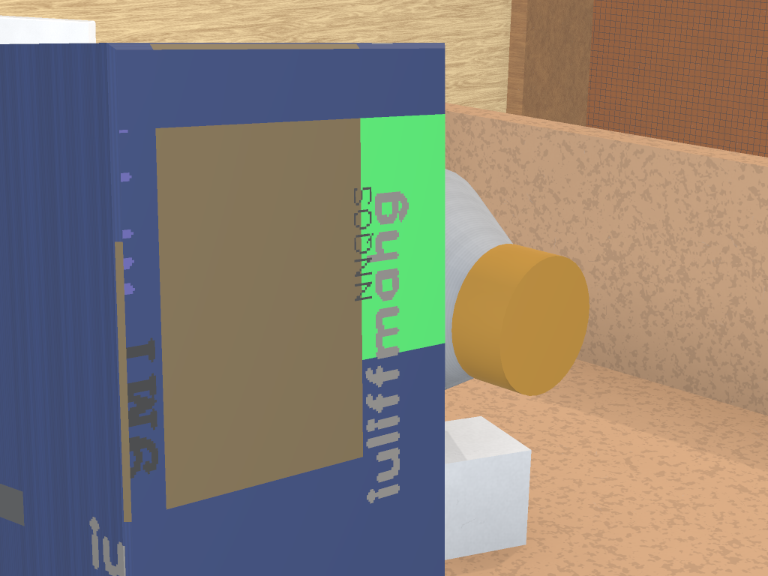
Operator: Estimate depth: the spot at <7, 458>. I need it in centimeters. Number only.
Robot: 20.0
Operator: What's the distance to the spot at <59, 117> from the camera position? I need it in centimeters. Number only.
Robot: 18.3
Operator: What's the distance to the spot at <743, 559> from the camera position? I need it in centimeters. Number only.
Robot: 35.1
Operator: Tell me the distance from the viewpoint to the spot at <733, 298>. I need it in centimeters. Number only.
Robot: 44.4
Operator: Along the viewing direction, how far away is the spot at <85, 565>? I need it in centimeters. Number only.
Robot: 19.0
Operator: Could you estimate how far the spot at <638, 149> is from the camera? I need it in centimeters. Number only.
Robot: 45.7
